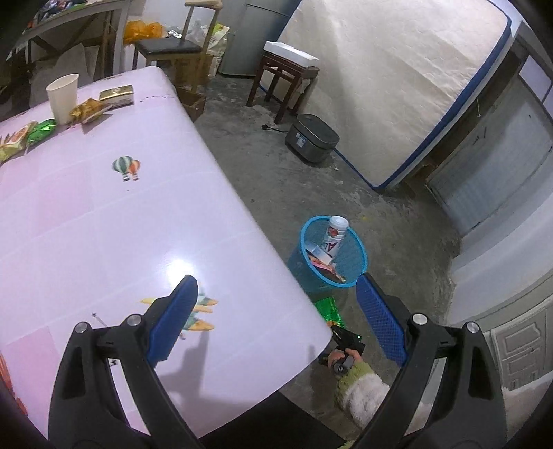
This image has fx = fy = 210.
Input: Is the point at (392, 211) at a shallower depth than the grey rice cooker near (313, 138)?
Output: No
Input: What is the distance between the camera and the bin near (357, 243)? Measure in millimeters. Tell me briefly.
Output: Close to 691 millimeters.
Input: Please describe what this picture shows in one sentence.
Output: The picture shows a room seen from above, with a glossy covered table holding a cup and several small items, an open tub on a grey floor, a wooden stool and dark gripper parts along the lower edge.
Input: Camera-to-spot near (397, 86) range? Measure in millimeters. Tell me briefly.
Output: Close to 956 millimeters.
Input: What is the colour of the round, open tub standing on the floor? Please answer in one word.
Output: Blue
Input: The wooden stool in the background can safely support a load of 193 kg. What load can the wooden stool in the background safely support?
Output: 193 kg
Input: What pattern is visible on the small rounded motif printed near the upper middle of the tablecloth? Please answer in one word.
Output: Striped
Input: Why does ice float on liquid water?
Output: Ice floats because it is less dense than liquid water.
